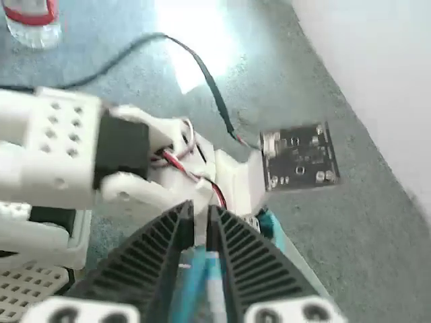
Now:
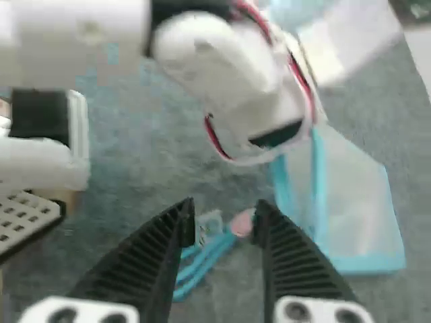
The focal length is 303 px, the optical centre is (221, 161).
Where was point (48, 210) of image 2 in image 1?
[60, 275]
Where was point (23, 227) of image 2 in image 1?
[40, 293]
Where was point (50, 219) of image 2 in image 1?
[62, 282]
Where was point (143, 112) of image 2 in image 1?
hidden
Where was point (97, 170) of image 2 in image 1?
[98, 237]
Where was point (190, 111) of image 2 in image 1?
hidden
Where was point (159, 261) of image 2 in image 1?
on the gripper
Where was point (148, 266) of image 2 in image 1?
on the gripper
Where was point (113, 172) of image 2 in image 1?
[112, 237]
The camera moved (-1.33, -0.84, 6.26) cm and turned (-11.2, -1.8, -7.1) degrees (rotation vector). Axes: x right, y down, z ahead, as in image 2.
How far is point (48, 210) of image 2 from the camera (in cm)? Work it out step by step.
In image 1: (60, 275)
Lens distortion: small
Corrected for the turn = (60, 275) rotated by (11.2, 1.8, 7.1) degrees = (70, 192)
Disparity in x = 70 - 48 = 22 px
Pixels from centre = 70 - 221 = -151 px
Depth = (focal length × move right - pixels from centre × move ahead) / disparity = (303 × (-1.33) - (-151) × 6.26) / 22 = (-402.99 - (-945.26)) / 22 = 542.27 / 22 = 24.6 cm
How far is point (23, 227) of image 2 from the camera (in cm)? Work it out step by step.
In image 1: (40, 293)
Lens distortion: small
Corrected for the turn = (40, 293) rotated by (11.2, 1.8, 7.1) degrees = (52, 205)
Disparity in x = 52 - 23 = 29 px
Pixels from centre = 52 - 221 = -169 px
Depth = (focal length × move right - pixels from centre × move ahead) / disparity = (303 × (-1.33) - (-169) × 6.26) / 29 = (-402.99 - (-1057.94)) / 29 = 654.95 / 29 = 22.6 cm
